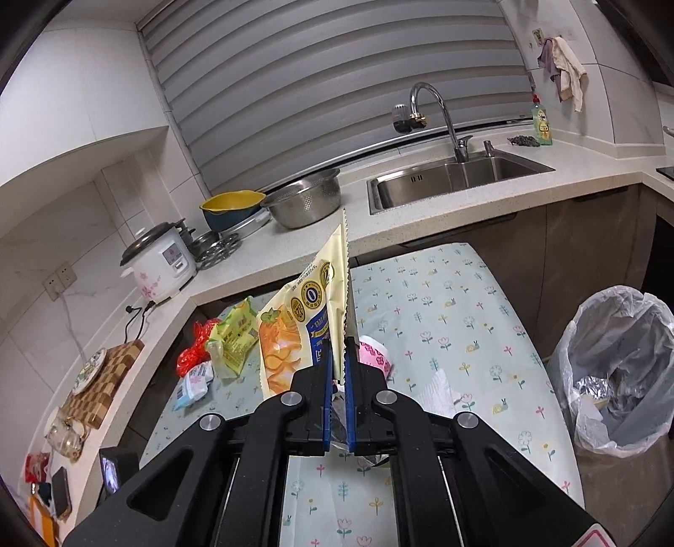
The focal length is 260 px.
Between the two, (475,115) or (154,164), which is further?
(154,164)

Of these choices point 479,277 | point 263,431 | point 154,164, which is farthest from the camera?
point 154,164

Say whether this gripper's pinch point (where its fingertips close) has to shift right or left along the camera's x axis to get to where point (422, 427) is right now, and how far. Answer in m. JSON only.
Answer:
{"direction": "right", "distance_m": 0.023}

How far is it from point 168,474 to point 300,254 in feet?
1.890

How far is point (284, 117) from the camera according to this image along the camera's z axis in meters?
0.932

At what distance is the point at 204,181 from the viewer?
1.106 metres

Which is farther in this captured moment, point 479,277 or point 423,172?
point 423,172

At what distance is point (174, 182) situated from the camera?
3.508 ft

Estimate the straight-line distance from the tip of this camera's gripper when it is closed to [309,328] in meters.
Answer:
0.031

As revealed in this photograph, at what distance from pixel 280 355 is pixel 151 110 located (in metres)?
1.340

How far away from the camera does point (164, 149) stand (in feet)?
3.150

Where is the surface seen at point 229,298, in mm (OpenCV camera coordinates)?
(-308, 44, 695)

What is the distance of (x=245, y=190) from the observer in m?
1.132

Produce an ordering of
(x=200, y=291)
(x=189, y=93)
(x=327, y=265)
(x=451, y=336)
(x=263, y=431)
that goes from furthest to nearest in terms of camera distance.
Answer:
(x=189, y=93) > (x=200, y=291) > (x=451, y=336) > (x=327, y=265) > (x=263, y=431)

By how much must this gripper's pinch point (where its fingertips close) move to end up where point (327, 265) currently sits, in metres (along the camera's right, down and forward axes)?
(-0.007, -0.046, 0.010)

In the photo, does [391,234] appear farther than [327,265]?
Yes

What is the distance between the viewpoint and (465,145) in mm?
810

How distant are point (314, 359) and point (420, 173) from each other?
0.963 metres

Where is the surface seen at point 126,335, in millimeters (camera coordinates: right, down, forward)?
(-725, 182, 662)

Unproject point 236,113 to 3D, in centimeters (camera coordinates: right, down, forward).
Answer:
(-45.3, -75.1, 91.9)

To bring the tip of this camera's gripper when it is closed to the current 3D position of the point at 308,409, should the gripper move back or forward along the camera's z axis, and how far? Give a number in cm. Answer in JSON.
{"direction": "back", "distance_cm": 4.9}

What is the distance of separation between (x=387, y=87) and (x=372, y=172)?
390 millimetres

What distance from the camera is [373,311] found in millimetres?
449

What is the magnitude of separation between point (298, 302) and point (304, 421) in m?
0.092

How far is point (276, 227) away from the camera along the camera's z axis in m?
0.904

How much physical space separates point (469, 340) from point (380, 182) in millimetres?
781

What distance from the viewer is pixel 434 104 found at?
0.865 m
